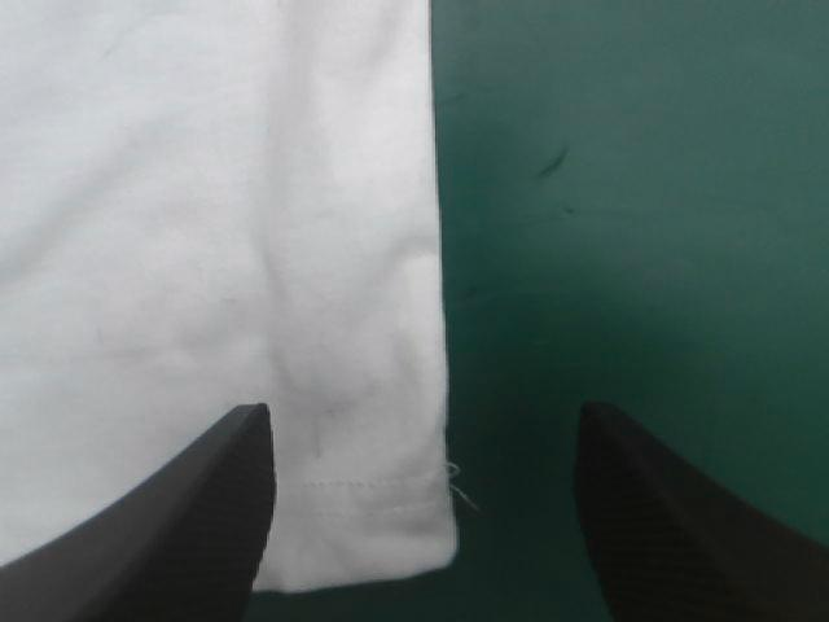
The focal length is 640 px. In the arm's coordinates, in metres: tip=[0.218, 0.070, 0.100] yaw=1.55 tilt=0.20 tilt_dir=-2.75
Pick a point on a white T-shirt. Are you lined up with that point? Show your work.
White T-shirt: at (220, 242)
Where the gripper would land: (425, 416)
Error right in the image ~ -0.043 m
Error up in the image ~ 0.036 m
Image right, in the arm's axes = (cos(yaw), sin(yaw)) = (cos(1.55), sin(1.55)) = (0.021, 1.000)
Image up, in the arm's axes = (-sin(yaw), cos(yaw)) = (-1.000, 0.021)
Move = error right * image right + error up * image up = -0.043 * (0.021, 1.000) + 0.036 * (-1.000, 0.021) = (-0.037, -0.042) m
New position = tip + move = (0.218, 0.070) + (-0.037, -0.042) = (0.181, 0.028) m
Distance to move = sqrt((-0.037)**2 + (-0.042)**2) = 0.056 m
Lined up (within 0.02 m)? 0.056 >= 0.02, so no
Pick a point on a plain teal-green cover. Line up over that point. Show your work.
Plain teal-green cover: at (635, 145)
Where the gripper would land: (425, 416)
Error right in the image ~ 0.041 m
Error up in the image ~ 0.058 m
Image right, in the arm's axes = (cos(yaw), sin(yaw)) = (cos(1.55), sin(1.55)) = (0.021, 1.000)
Image up, in the arm's axes = (-sin(yaw), cos(yaw)) = (-1.000, 0.021)
Move = error right * image right + error up * image up = 0.041 * (0.021, 1.000) + 0.058 * (-1.000, 0.021) = (-0.057, 0.042) m
New position = tip + move = (0.218, 0.070) + (-0.057, 0.042) = (0.161, 0.112) m
Distance to move = sqrt((-0.057)**2 + 0.042**2) = 0.071 m
Lined up to begin with (within 0.02 m)? 0.071 >= 0.02, so no
